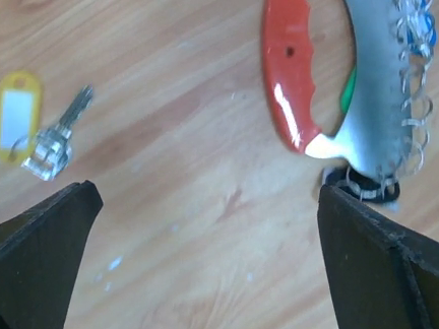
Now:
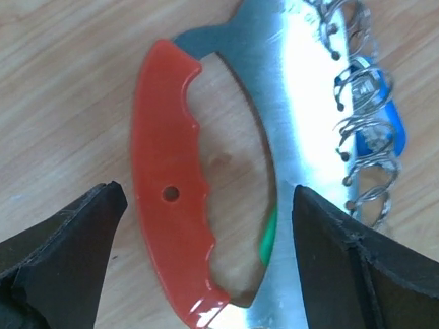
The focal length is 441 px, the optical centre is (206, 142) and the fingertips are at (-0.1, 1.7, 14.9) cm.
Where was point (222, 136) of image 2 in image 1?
[322, 20]
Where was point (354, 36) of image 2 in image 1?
out of view
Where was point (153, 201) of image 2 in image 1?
[276, 56]
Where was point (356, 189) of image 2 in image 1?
[406, 63]
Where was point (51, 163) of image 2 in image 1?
[209, 24]
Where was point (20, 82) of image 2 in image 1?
out of view
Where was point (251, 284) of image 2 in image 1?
[334, 128]
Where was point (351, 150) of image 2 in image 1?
[404, 37]
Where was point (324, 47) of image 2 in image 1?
out of view
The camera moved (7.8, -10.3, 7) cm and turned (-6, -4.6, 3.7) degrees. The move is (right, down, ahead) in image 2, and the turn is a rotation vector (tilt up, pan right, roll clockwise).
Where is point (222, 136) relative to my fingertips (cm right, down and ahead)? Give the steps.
Match in image 1: (322, 20)
Lens distortion: small
With the camera's turn undone = (322, 20) rotated by (6, 4.6, -3.7) degrees = (356, -44)
Shift in y = -44 - 136 = -180 px
Pixels from centre = -44 - 142 = -186 px
Depth = (focal length · move down - pixels from centre · move ahead) / shift = (441 · (-10.3) - (-186) · 7) / (-180) = (-4542.3 - (-1302)) / (-180) = -3240.3 / (-180) = 18.0 cm
Right of the camera = (x - centre x) · depth / focal length = (222 - 206) · 18.0 / 441 = 0.7 cm
Down from the camera = (y - centre y) · depth / focal length = (136 - 142) · 18.0 / 441 = -0.2 cm
From the fingertips = (right, down, depth) - fingertips = (0.7, -0.2, 18.0) - (-0.1, 1.7, 14.9) = (0.8, -1.9, 3.1) cm
Is that point where the fingertips would close? no
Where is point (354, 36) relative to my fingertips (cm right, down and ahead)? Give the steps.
Match in image 1: out of view, so can't triangulate
Depth ≈ 17.7 cm
Right of the camera = (x - centre x) · depth / focal length = (354 - 206) · 17.7 / 441 = 5.9 cm
Down from the camera = (y - centre y) · depth / focal length = (36 - 142) · 17.7 / 441 = -4.3 cm
From the fingertips = (right, down, depth) - fingertips = (5.9, -4.3, 17.7) - (-0.1, 1.7, 14.9) = (6.0, -6.0, 2.8) cm
Is that point where the fingertips would close? no
